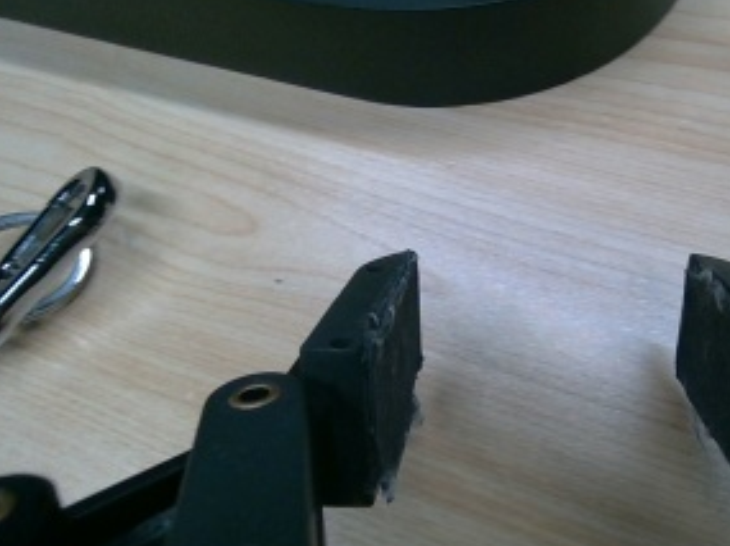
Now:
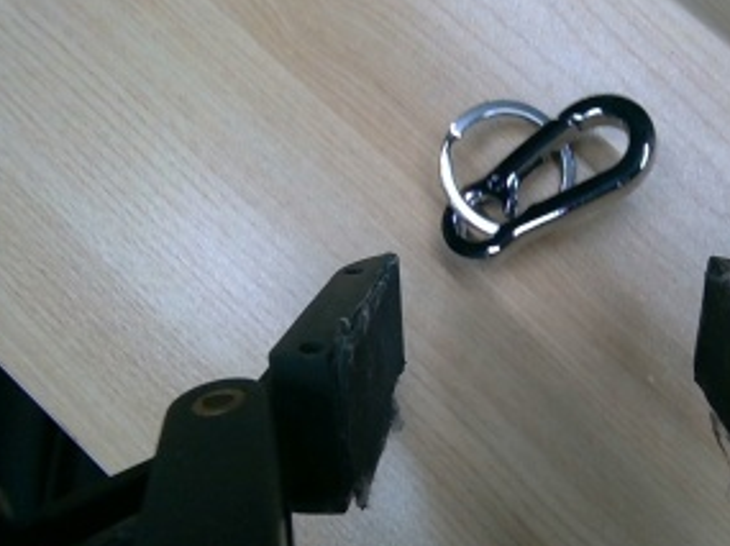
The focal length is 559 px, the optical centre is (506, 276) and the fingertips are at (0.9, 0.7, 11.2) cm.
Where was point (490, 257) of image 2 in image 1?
out of view
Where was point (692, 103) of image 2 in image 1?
[195, 163]
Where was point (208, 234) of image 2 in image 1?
out of view
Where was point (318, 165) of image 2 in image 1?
out of view
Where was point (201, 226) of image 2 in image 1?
out of view
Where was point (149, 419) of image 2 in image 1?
out of view
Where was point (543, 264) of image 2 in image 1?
[63, 333]
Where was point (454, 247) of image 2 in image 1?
out of view
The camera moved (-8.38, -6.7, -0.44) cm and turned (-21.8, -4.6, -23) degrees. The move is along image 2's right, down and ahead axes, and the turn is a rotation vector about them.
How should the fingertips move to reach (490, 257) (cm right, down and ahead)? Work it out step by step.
Match in image 1: out of view, so can't triangulate
Depth ~ 11.8 cm
Right of the camera = (x - centre x) * depth / focal length = (490 - 506) * 11.8 / 559 = -0.3 cm
Down from the camera = (y - centre y) * depth / focal length = (257 - 276) * 11.8 / 559 = -0.4 cm
From the fingertips = (right, down, depth) - fingertips = (-0.3, -0.4, 11.8) - (0.9, 0.7, 11.2) = (-1.2, -1.1, 0.6) cm
Is that point where the fingertips would close? maybe
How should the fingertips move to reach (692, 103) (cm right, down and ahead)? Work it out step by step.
Match in image 1: (195, 163)
Lens distortion: small
Corrected for the turn = (195, 163) rotated by (21.8, 4.6, 23) degrees = (318, -208)
Parallax in x = 318 - 692 = -374 px
Pixels from centre = 318 - 506 = -188 px
Depth = (focal length * move right - pixels from centre * move ahead) / parallax = (559 * (-8.38) - (-188) * (-0.44)) / (-374) = (-4684.42 - 82.72) / (-374) = -4767.14 / (-374) = 12.7 cm
Right of the camera = (x - centre x) * depth / focal length = (692 - 506) * 12.7 / 559 = 4.2 cm
Down from the camera = (y - centre y) * depth / focal length = (103 - 276) * 12.7 / 559 = -3.9 cm
From the fingertips = (right, down, depth) - fingertips = (4.2, -3.9, 12.7) - (0.9, 0.7, 11.2) = (3.3, -4.6, 1.5) cm
Is that point where the fingertips would close? no
